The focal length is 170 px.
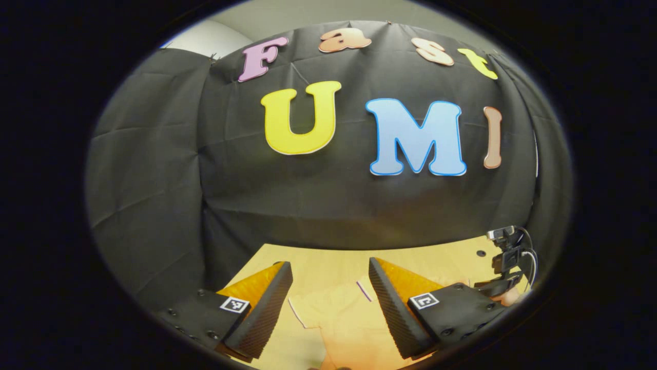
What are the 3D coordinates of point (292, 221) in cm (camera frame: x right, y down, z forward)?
(-15.3, 16.2, 69.4)

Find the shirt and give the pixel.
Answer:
(344, 321)

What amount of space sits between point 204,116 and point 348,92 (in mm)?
845

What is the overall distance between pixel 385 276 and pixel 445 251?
2.295 ft

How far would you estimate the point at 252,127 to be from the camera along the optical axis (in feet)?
2.211

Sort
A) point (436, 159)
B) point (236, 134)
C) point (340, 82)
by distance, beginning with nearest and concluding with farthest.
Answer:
1. point (436, 159)
2. point (340, 82)
3. point (236, 134)

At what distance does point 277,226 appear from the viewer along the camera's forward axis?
71.9 centimetres

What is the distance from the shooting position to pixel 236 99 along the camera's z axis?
2.211ft

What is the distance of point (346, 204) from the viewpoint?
2.121ft

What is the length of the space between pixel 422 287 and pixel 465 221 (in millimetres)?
756

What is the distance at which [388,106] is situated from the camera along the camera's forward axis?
21.48 inches

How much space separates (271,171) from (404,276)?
672 mm

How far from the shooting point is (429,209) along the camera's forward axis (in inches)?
22.84

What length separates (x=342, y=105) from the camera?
60.2 cm

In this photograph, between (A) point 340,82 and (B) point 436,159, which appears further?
(A) point 340,82

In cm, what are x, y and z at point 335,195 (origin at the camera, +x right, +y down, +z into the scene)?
(3.1, 3.1, 65.0)

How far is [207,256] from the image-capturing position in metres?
0.745

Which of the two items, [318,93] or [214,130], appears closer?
[318,93]
